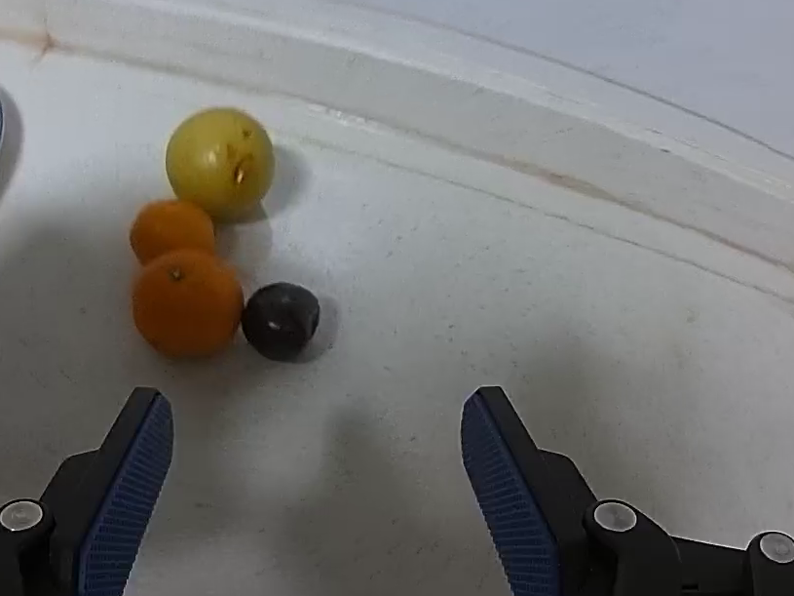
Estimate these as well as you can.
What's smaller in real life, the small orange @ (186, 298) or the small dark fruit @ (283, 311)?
the small dark fruit
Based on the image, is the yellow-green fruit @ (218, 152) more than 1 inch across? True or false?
true
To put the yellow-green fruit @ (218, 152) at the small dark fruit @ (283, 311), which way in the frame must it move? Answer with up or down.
down
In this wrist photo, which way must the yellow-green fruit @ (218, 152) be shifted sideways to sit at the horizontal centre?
right
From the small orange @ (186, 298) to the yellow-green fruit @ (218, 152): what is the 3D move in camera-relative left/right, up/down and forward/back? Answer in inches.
0.2 inches to the right, 2.2 inches up and 1.5 inches forward
